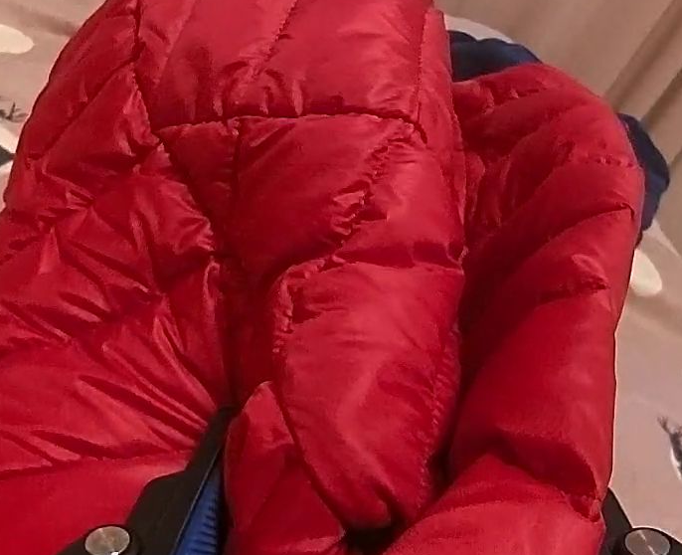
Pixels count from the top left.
> Find the distance between point 628,204 and the camera. A rough figure will do.
10 centimeters
> What distance separates point 18,540 from the camera? A rough figure will do.
10 centimeters
> Distance of point 70,384 from the lens? A rough figure will do.
11 centimeters
> Out of point 138,70 and point 403,198, which is closer in?
Point 403,198
> Find the depth of point 248,222. A rough figure will do.
12 centimeters
